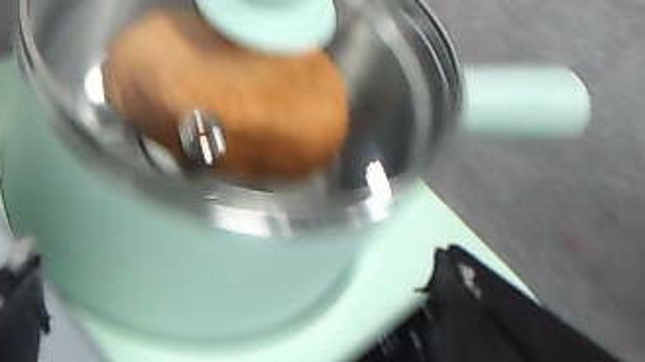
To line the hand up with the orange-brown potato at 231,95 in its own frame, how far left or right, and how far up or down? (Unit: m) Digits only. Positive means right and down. [-0.004, 0.045]
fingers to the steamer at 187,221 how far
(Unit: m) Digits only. 0.144
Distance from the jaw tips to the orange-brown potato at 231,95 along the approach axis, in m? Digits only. 0.175
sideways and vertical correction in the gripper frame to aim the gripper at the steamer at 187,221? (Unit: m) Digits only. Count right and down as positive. [-0.017, 0.066]
